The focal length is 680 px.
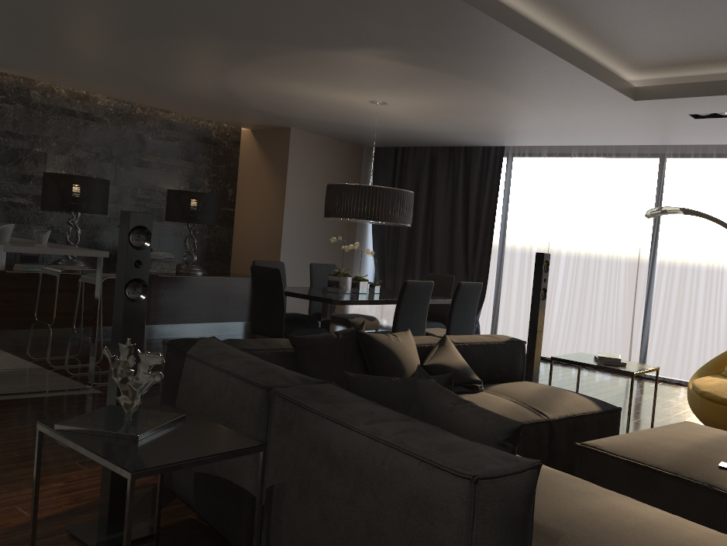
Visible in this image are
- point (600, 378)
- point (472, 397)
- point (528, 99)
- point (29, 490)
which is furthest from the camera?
point (600, 378)

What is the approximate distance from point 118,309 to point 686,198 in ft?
20.2

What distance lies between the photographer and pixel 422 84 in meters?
5.32

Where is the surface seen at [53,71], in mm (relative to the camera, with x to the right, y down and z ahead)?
(-2767, -1810, 6505)

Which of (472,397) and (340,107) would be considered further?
(340,107)

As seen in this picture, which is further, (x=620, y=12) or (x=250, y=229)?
(x=250, y=229)

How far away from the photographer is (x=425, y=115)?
6.60m

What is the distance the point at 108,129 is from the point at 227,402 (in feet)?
19.1

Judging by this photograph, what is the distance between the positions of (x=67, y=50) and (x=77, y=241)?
2.27 metres

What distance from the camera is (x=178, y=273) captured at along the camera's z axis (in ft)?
26.2

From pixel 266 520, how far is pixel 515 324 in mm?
6246

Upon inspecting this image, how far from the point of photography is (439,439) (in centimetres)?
193

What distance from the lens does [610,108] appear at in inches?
213

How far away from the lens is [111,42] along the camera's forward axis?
517 centimetres

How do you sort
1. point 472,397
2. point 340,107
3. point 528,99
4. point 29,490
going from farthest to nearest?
point 340,107 → point 528,99 → point 472,397 → point 29,490

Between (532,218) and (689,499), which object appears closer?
(689,499)

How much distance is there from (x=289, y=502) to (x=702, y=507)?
63.9 inches

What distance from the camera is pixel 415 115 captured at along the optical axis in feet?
21.8

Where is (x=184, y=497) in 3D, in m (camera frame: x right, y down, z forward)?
(-0.77, 0.97, 3.07)

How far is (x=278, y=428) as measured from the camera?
2.43 metres

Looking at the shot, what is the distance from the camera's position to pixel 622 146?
7.43 metres

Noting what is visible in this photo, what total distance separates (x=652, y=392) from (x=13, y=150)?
22.1 feet

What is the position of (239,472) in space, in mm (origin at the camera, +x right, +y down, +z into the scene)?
(-459, 748, 2630)
